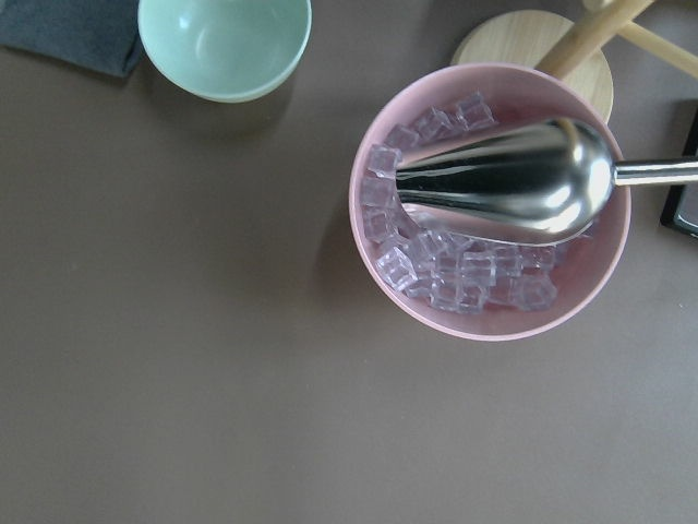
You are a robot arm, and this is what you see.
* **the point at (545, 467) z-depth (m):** 0.426
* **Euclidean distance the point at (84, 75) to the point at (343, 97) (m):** 0.221
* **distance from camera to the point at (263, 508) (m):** 0.415
